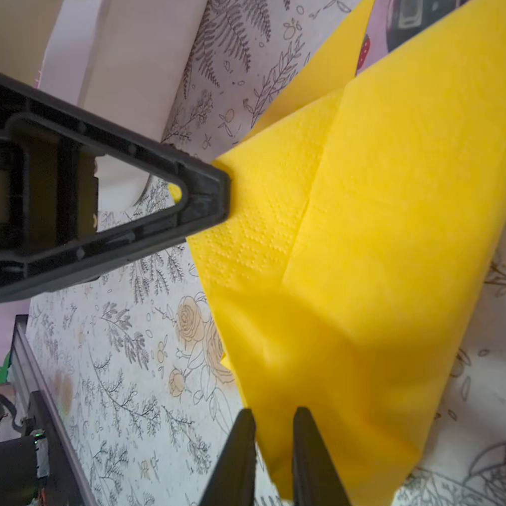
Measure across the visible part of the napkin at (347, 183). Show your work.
Real size ~ 7.9 cm
Edges: (240, 144), (497, 239)
Size in the image = sqrt((497 - 240)**2 + (239 - 144)**2) = 274 px
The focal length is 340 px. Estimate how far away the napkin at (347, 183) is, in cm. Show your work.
Distance from the camera = focal length * real size / size in the image = 340 * 7.9 / 274 = 9.8 cm
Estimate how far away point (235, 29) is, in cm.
21.4
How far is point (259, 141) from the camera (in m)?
0.10
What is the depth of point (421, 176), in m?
0.09
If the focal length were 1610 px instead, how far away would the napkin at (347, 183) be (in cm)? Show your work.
Distance from the camera = focal length * real size / size in the image = 1610 * 7.9 / 274 = 46.4 cm
